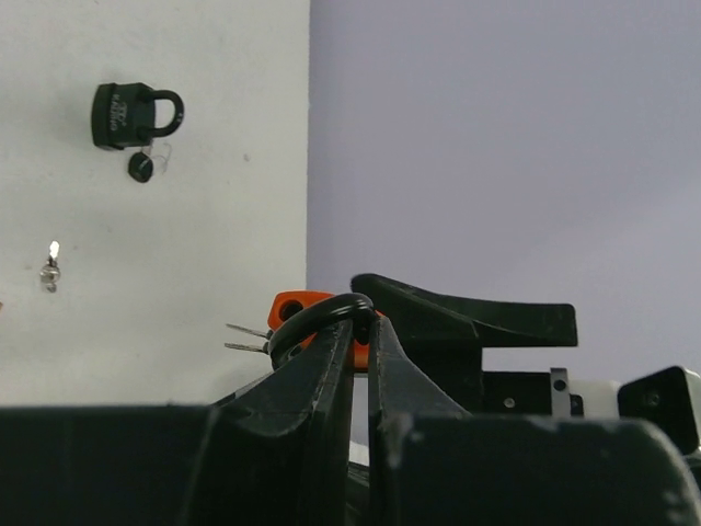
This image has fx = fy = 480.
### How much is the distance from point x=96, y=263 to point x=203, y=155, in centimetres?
approximately 18.8 cm

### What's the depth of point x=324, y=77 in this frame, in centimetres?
approximately 84.5 cm

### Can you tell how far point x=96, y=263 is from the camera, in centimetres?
approximately 44.5 cm

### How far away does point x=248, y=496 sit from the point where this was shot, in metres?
approximately 0.048 m

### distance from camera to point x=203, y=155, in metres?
approximately 0.570 m

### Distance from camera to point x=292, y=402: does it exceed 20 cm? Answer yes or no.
no

